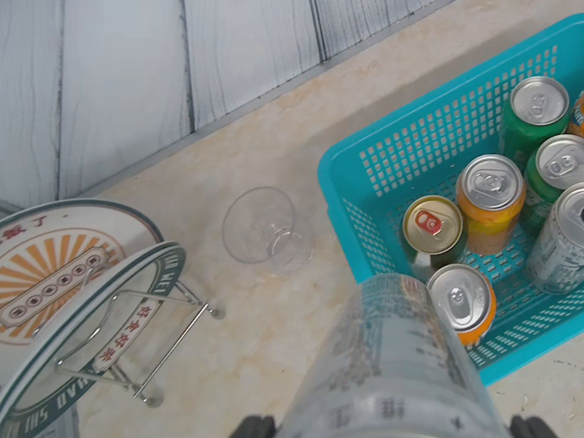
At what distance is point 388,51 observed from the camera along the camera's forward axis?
550mm

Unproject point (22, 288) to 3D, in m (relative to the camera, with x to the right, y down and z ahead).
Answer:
(-0.240, 0.058, 0.433)

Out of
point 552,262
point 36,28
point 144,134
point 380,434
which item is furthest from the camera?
point 144,134

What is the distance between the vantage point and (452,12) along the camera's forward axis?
53.3 centimetres

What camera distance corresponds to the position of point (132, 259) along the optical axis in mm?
366

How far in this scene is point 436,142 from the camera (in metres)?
0.431

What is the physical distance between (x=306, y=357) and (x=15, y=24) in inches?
18.20

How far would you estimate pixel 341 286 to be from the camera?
467 millimetres

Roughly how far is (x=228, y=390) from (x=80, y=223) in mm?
223

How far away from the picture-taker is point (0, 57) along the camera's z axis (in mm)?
516

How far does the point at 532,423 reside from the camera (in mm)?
79

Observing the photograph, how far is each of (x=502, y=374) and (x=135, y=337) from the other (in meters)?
0.402

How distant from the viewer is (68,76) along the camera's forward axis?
54.7cm

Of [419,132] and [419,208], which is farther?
[419,132]

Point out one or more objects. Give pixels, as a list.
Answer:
- slim can (389, 378)

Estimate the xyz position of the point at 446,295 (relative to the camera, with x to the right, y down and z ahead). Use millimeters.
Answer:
(129, 60, 310)

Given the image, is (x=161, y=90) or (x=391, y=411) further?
(x=161, y=90)

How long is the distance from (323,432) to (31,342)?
468 millimetres
